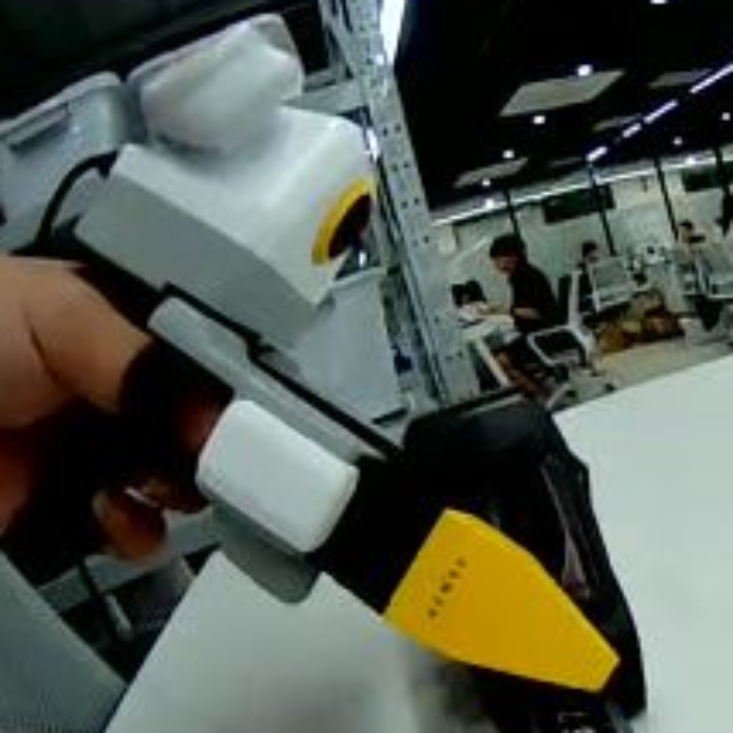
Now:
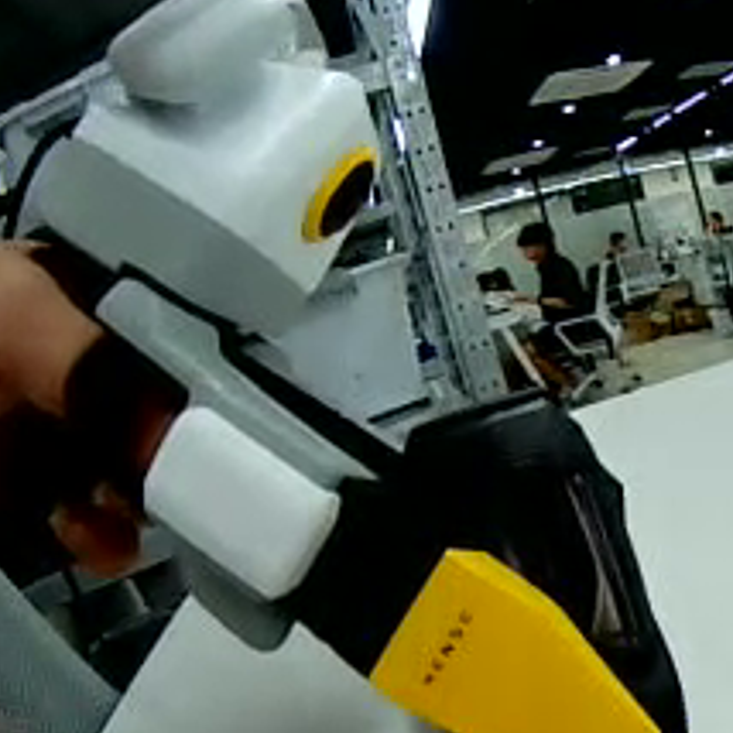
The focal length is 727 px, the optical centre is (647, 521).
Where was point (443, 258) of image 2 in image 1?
[418, 272]
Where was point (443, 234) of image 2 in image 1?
[418, 248]
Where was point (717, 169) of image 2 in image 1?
[687, 178]
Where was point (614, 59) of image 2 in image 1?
[585, 70]
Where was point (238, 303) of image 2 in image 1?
[260, 316]
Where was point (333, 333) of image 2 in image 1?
[321, 346]
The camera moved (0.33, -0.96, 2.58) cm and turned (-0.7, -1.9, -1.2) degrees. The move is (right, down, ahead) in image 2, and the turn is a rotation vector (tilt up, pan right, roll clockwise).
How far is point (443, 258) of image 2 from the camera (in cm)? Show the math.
Match in image 1: (418, 272)
Lens distortion: too large to triangulate
Depth ≈ 92.9 cm
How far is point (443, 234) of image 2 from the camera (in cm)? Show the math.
Match in image 1: (418, 248)
Lens distortion: too large to triangulate
Depth ≈ 92.2 cm
